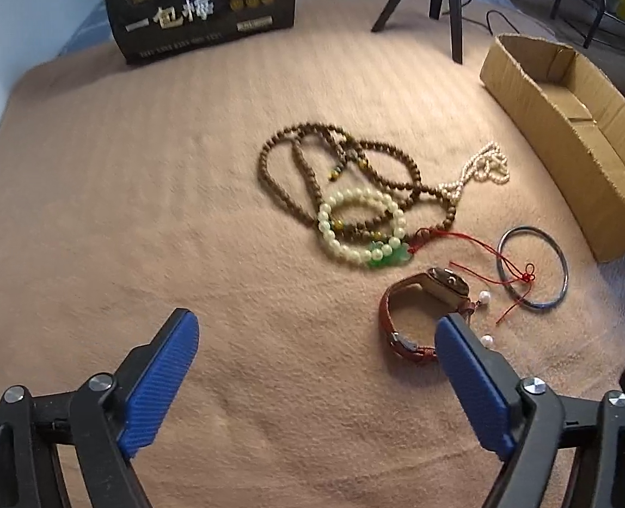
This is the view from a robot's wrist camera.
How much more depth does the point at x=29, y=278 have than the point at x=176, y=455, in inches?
1.8
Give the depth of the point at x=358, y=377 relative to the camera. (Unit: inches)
7.5
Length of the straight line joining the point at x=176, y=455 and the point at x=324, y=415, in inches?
3.8
